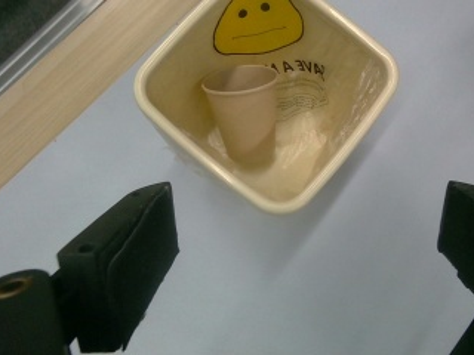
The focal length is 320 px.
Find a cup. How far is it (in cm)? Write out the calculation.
Position in the image: (239, 86)
Endpoints: (239, 65), (239, 161)
Span in pixels = 161 - 65 = 96 px
True span ≈ 10.4 cm
Distance = focal length · true span / span in pixels = 320 · 10.4 / 96 = 34.7 cm
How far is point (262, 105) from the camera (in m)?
0.339
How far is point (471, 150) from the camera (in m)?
0.391
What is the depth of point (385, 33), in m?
0.405
